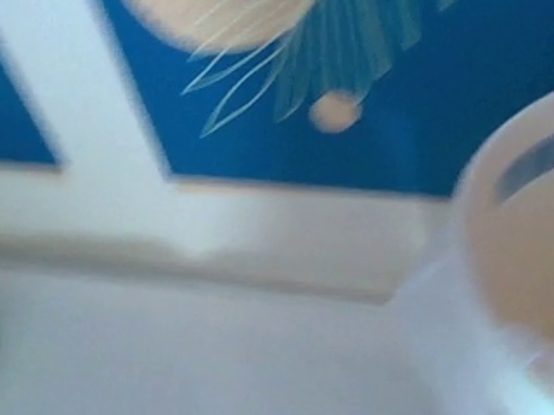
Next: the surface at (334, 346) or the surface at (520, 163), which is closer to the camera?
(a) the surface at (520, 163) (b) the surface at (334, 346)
a
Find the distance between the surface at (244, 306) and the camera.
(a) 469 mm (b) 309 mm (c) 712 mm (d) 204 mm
c
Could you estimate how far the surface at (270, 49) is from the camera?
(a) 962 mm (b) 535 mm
b
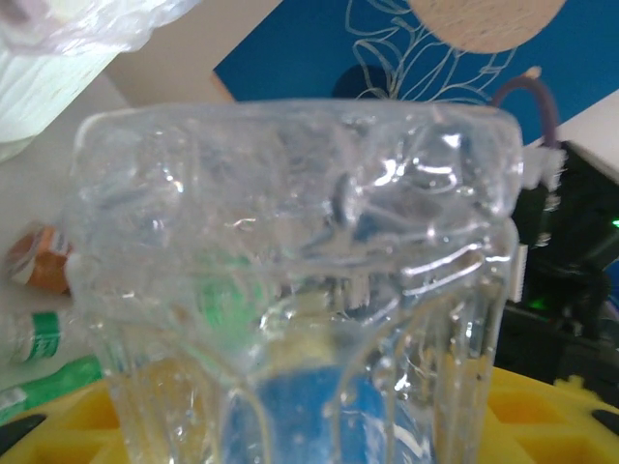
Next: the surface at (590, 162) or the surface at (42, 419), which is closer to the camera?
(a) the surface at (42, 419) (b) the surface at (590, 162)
a
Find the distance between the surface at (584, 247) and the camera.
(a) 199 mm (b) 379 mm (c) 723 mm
a
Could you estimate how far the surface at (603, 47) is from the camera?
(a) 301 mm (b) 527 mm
b
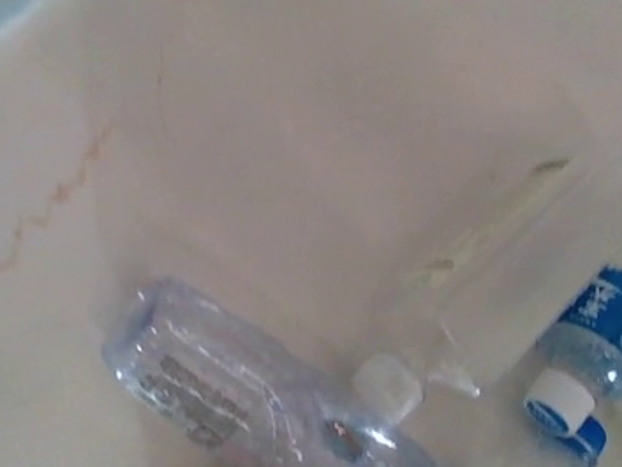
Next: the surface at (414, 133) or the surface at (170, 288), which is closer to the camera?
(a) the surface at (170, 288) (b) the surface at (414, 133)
a
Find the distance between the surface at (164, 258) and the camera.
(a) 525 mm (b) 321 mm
b
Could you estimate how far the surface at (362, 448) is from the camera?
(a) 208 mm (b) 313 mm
b
